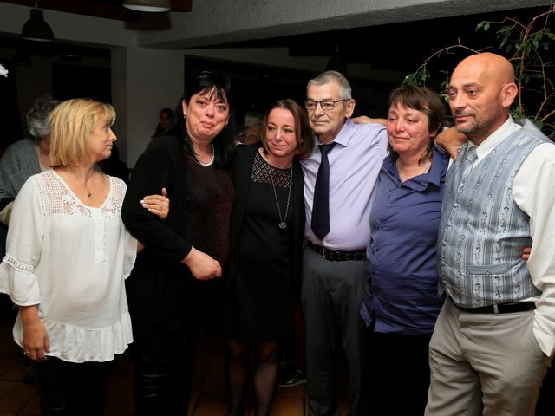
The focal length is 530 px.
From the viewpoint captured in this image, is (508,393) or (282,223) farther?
(282,223)

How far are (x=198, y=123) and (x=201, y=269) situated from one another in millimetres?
591

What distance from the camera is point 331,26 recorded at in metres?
4.43

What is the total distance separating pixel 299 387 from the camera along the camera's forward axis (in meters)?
3.27

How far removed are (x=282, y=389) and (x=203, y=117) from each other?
1858 mm

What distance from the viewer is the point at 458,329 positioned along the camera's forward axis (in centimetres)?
189

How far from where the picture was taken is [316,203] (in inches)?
94.3

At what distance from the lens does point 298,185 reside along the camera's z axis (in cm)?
247

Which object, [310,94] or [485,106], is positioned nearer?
[485,106]

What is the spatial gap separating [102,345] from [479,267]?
1368mm

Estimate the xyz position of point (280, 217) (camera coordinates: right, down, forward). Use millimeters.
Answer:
(14, 41, 2398)

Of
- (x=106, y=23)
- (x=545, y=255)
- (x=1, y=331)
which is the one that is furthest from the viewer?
(x=106, y=23)

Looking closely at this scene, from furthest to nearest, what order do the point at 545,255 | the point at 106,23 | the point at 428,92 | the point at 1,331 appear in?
the point at 106,23 > the point at 1,331 > the point at 428,92 > the point at 545,255

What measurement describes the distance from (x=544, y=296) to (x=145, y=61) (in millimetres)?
6724

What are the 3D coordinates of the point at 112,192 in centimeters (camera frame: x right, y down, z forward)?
(-64, -6, 204)

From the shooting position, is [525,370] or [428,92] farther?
[428,92]

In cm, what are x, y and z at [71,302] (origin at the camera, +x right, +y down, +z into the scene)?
(-74, 34, 189)

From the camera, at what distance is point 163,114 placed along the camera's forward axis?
23.5ft

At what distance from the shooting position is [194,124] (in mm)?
2168

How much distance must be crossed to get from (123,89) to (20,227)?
596cm

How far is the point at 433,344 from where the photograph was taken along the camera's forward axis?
6.57ft

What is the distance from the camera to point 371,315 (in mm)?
2305

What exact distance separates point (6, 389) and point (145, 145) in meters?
5.01
